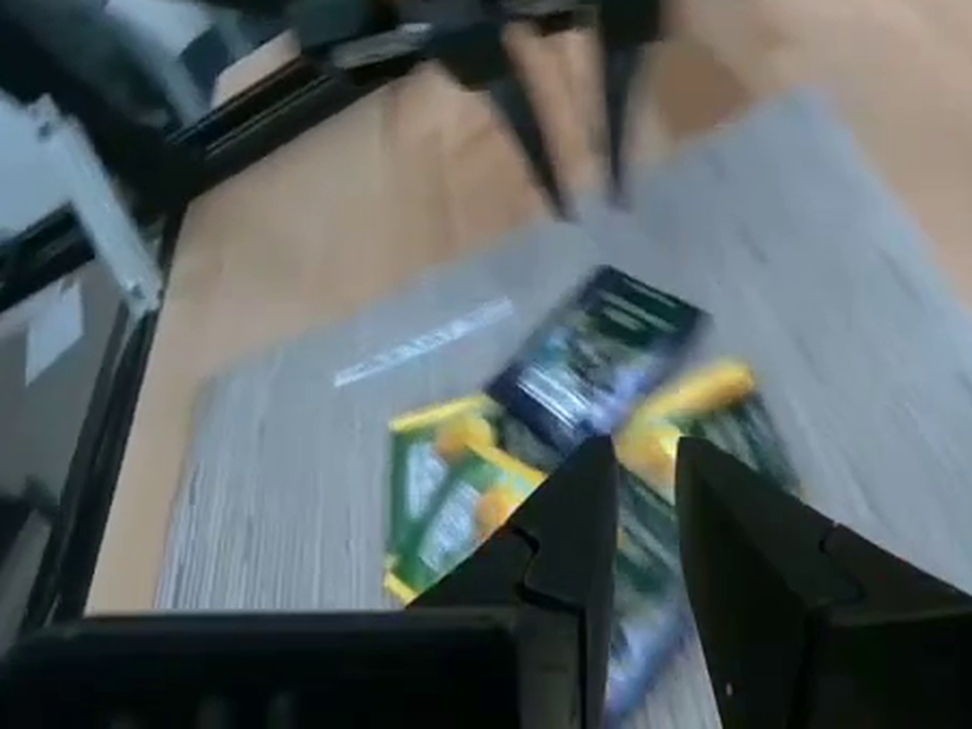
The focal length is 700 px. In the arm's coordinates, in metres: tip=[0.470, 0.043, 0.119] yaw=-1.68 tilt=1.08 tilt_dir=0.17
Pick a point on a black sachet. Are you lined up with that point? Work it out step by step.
Black sachet: at (598, 364)
Spot straight below the gripper: (817, 635)
Offset right in the image ≈ -0.062 m
Offset up in the image ≈ 0.107 m
Image right, in the arm's axes = (cos(yaw), sin(yaw)) = (cos(-1.68), sin(-1.68)) = (-0.109, -0.994)
Image up, in the arm's axes = (-sin(yaw), cos(yaw)) = (0.994, -0.109)
Move = offset right × image right + offset up × image up = -0.062 × (-0.109, -0.994) + 0.107 × (0.994, -0.109) = (0.113, 0.050) m
Target = tip + move = (0.470, 0.043) + (0.113, 0.050) = (0.583, 0.093) m
Length of the move = √(0.113² + 0.050²) = 0.124 m
Lined up (within 0.02 m)? 0.124 ≥ 0.02, so no
